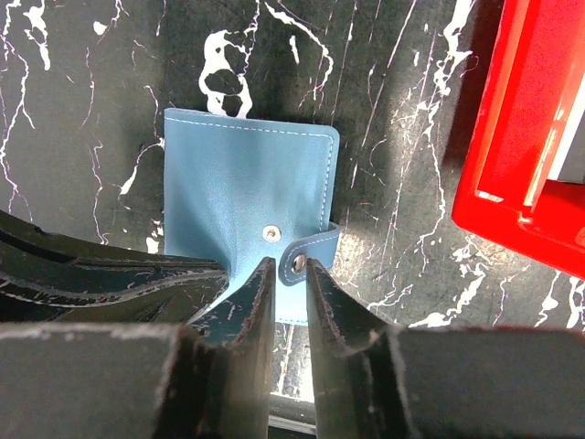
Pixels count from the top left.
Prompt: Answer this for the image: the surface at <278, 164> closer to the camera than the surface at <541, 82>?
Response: no

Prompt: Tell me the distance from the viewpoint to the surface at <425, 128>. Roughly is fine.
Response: 6 inches

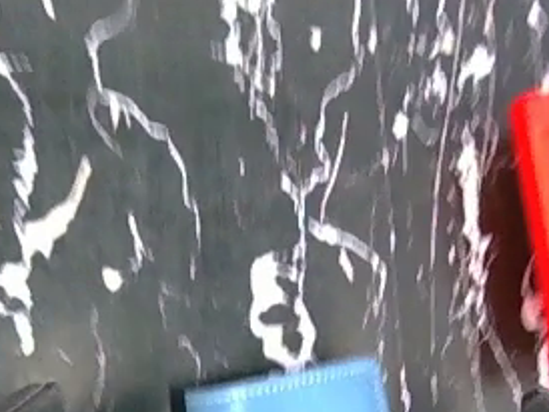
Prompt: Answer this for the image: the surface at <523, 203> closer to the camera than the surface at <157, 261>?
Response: no

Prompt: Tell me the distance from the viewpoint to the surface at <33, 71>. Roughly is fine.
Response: 10 inches

